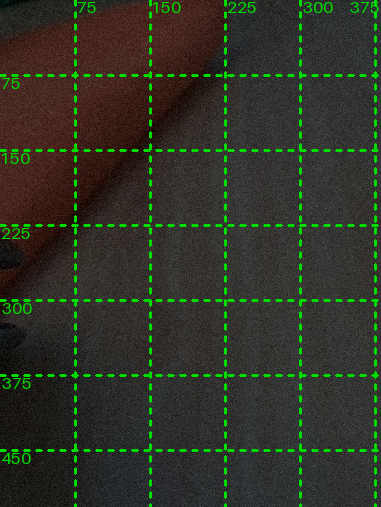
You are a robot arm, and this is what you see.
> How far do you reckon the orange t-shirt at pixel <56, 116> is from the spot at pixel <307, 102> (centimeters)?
7.7
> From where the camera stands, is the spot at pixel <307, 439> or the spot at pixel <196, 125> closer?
spot at pixel <307, 439>
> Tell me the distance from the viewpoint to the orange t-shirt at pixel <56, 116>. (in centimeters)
21.9
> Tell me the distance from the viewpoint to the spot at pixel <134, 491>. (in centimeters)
10.5
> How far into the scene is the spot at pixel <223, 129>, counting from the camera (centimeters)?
22.9
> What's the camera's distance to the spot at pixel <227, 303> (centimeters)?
14.4
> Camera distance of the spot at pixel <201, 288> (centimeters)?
15.1
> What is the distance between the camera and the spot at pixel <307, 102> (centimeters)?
23.1
